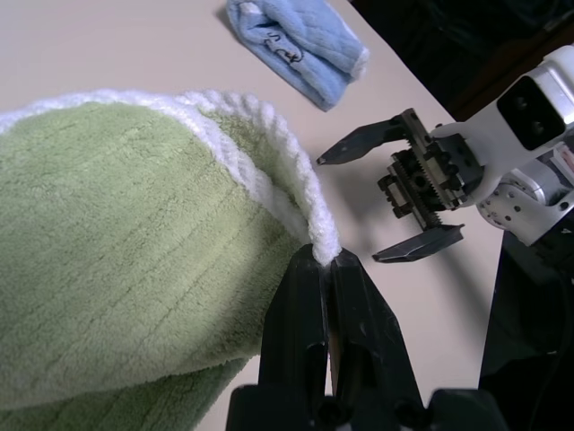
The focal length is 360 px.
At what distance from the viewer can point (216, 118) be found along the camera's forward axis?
151 mm

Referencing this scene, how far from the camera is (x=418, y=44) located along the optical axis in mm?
891

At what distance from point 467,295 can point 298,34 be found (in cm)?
32.3

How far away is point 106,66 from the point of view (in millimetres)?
251

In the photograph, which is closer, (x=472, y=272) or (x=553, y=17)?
(x=472, y=272)

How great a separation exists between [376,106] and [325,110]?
11.7 centimetres

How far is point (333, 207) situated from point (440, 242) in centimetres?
10.3

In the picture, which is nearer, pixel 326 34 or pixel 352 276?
pixel 352 276

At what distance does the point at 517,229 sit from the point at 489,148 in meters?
0.085

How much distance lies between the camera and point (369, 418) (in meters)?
0.061

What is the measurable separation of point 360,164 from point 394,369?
0.326 meters

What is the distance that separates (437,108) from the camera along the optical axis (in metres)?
0.610

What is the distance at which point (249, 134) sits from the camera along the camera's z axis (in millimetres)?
147

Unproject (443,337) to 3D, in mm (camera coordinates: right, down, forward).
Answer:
(140, 105, 317)

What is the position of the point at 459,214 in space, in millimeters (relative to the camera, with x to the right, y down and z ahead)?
(223, -8, 457)

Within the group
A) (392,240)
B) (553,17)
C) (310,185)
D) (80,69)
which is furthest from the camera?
(553,17)

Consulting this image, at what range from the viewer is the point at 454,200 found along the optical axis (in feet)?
0.820

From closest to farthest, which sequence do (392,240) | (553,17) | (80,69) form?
(80,69) → (392,240) → (553,17)

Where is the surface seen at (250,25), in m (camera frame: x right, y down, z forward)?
(-0.037, -0.198, 0.356)

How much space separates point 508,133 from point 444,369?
0.196 meters

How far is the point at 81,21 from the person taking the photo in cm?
25.9

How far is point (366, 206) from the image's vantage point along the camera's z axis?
349mm

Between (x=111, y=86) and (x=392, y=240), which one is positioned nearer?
(x=111, y=86)
